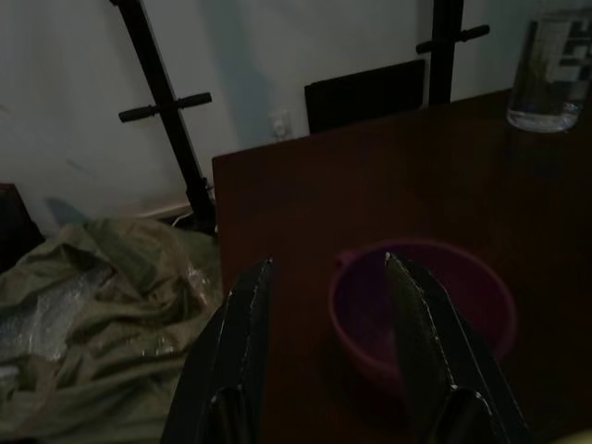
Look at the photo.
The scene depth at pixel (531, 147) is 43.6cm.
The photo places pixel (252, 236) at a depth of 37.5cm.
Straight-line distance, pixel (252, 236) to pixel (180, 349): 36.2cm.
Judging by eye, pixel (66, 261) is 78.4cm from the camera.
Relative to the camera, pixel (95, 273) is deeper than pixel (248, 429) by 72.0cm.
Between pixel (180, 349) and pixel (489, 218), the one lying at greater depth is pixel (180, 349).
